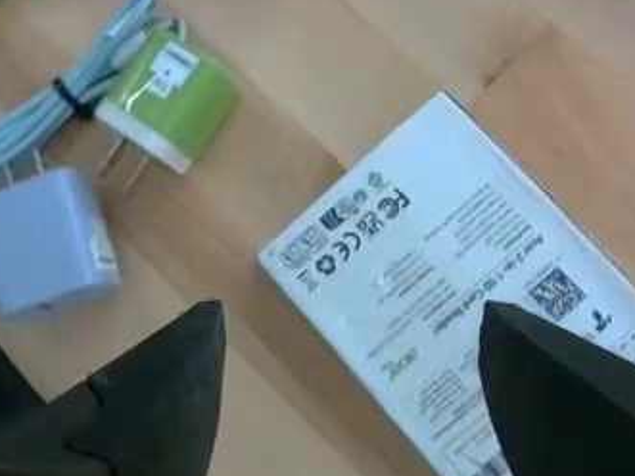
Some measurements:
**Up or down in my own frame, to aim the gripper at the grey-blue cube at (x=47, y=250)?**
It's down in the gripper's frame.

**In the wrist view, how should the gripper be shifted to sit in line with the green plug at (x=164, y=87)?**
Approximately 2.3 inches left and 1.1 inches up.

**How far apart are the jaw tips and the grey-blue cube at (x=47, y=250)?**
Roughly 5.6 inches.

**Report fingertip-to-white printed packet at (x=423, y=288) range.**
roughly 3.8 inches

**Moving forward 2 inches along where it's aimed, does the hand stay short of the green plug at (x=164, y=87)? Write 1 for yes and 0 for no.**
1

